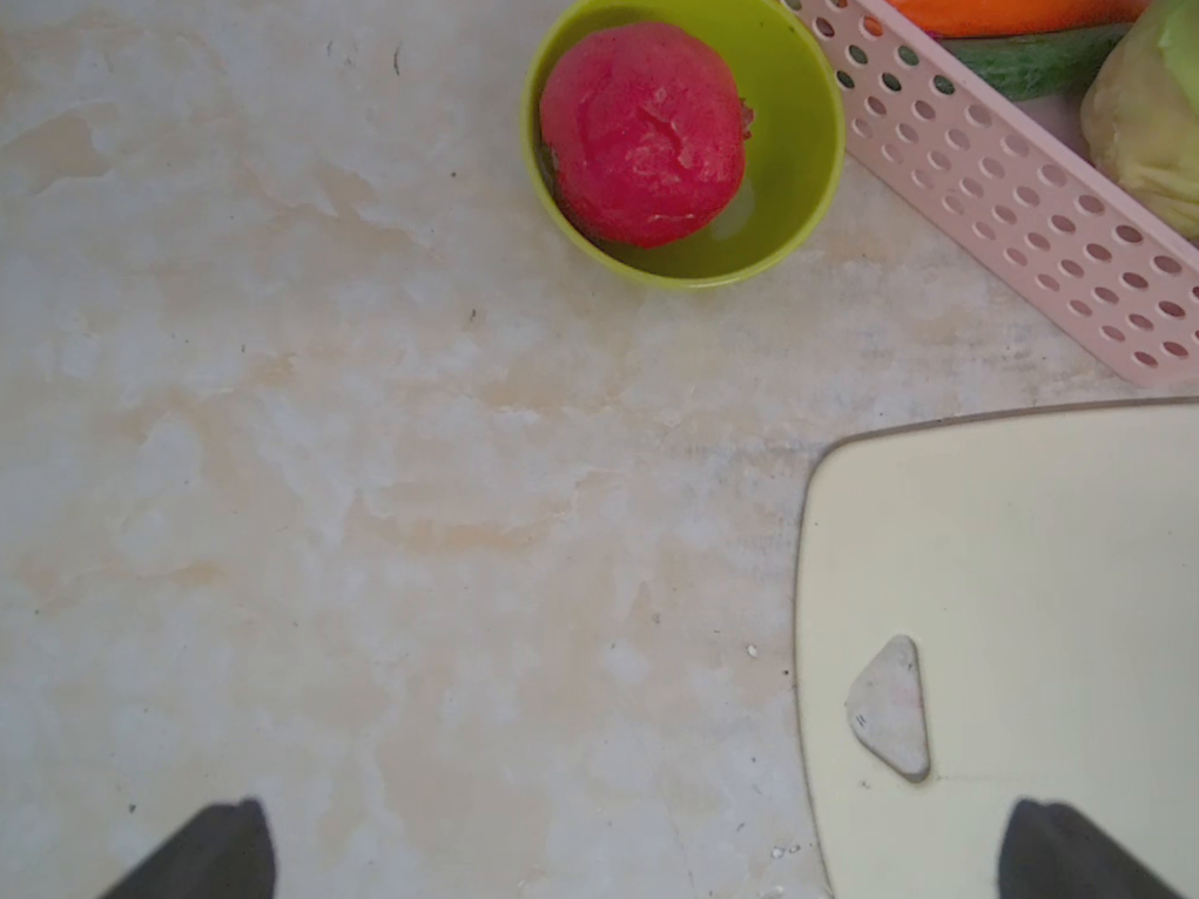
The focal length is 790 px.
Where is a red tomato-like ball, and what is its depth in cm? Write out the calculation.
Position in the image: (644, 120)
Opposite edges: (552, 159), (743, 107)
Span in the image = sqrt((743 - 552)^2 + (159 - 107)^2) = 198 px
Physical span ≈ 6.4 cm
Depth = focal length * physical span / span in the image = 790 * 6.4 / 198 = 25.5 cm
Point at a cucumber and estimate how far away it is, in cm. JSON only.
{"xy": [1036, 66], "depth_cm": 30.9}
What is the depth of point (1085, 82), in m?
0.320
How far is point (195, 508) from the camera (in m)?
0.281
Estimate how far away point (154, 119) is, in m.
0.308
